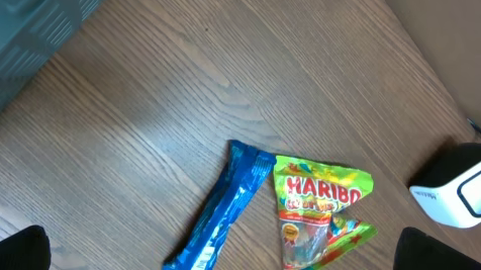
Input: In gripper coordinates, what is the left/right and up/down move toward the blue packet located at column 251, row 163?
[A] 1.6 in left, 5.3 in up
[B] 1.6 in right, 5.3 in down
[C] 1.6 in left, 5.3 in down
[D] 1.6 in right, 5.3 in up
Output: B
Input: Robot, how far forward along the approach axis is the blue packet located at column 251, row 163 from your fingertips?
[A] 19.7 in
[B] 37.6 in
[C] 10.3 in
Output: C
